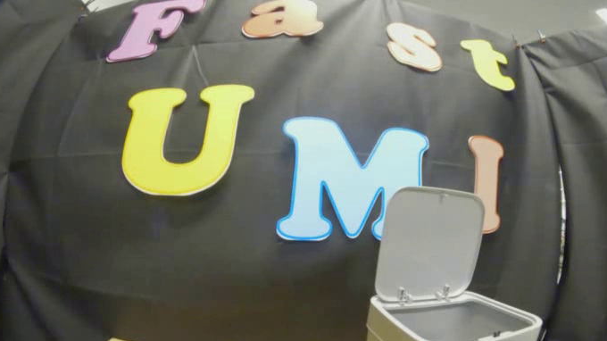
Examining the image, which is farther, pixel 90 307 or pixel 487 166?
pixel 487 166

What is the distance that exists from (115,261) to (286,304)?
1.607ft

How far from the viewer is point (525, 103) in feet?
2.976

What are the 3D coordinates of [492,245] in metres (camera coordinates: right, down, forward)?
(0.612, 0.244, 0.748)

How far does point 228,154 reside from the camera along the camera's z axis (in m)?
0.726

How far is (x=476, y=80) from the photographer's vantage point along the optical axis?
35.21 inches

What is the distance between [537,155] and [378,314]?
0.998 m

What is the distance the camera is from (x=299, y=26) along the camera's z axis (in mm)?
858

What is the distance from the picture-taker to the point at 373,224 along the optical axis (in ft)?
2.329

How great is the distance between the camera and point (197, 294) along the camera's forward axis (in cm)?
63.7

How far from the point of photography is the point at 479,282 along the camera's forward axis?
716mm

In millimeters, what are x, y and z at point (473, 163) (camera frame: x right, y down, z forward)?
(543, -51, 811)

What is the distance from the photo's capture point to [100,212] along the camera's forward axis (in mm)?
633

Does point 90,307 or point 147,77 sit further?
point 147,77

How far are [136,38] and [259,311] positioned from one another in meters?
1.057

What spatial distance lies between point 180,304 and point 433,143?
2.909ft

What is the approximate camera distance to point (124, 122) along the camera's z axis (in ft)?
2.292

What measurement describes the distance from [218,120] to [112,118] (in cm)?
32.9

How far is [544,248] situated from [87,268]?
1520mm

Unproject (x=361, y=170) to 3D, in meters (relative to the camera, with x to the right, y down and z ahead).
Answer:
(0.147, -0.004, 0.726)

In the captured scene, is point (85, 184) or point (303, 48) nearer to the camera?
point (85, 184)
